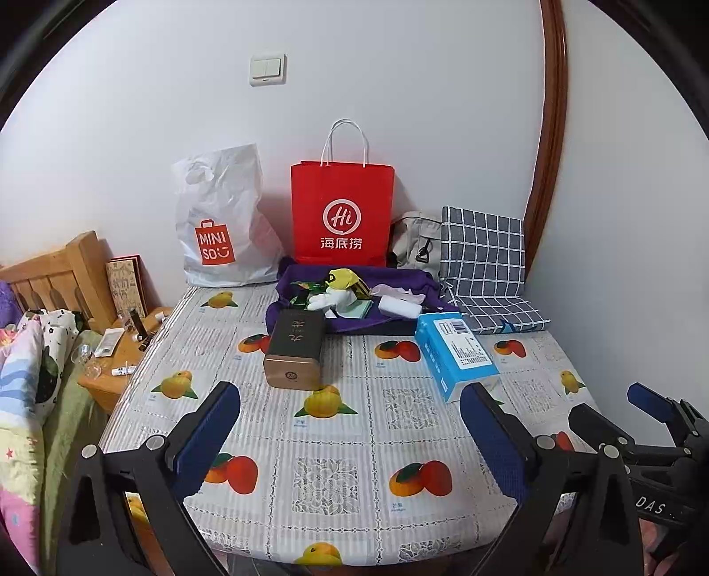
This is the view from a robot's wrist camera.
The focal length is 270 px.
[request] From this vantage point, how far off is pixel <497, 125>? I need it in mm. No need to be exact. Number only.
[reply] 554
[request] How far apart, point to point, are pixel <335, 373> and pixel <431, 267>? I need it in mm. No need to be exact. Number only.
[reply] 376
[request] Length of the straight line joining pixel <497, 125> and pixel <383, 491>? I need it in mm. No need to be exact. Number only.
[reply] 868
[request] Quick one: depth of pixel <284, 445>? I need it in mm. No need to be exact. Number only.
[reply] 319
